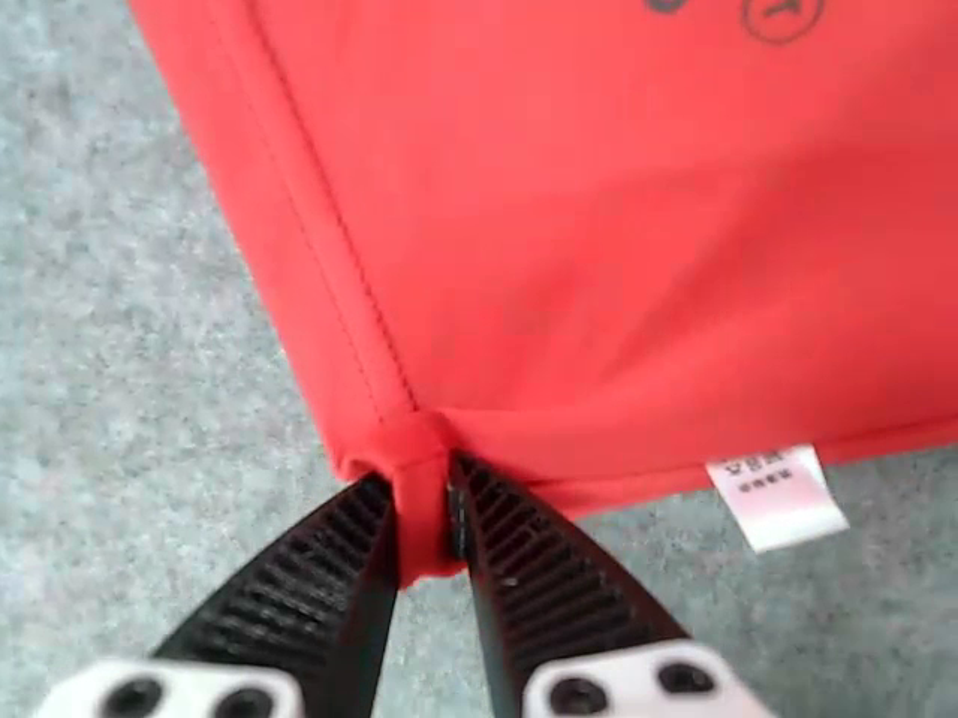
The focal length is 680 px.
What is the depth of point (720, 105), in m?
0.113
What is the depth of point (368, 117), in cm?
11.7
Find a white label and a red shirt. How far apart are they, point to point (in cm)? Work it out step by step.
White label: pixel (776, 494), depth ≈ 12.1 cm
Red shirt: pixel (600, 226), depth ≈ 11.9 cm
Gap in the image plane ≈ 5.7 cm
Depth gap = 12.1 − 11.9 = 0.2 cm
Total distance = √(gap in the image plane² + depth gap²) = √(5.7² + 0.2²) = 5.7 cm
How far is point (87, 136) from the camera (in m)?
0.121
